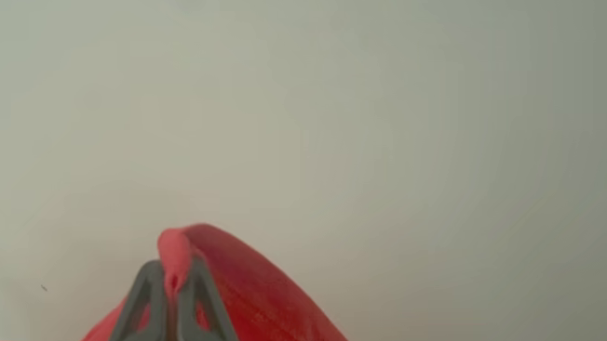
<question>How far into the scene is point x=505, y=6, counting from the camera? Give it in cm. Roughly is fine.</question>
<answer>25 cm</answer>
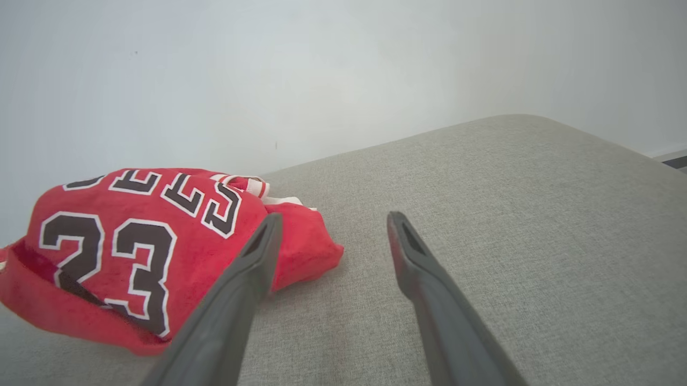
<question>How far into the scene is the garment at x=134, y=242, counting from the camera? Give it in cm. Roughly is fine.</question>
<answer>17 cm</answer>
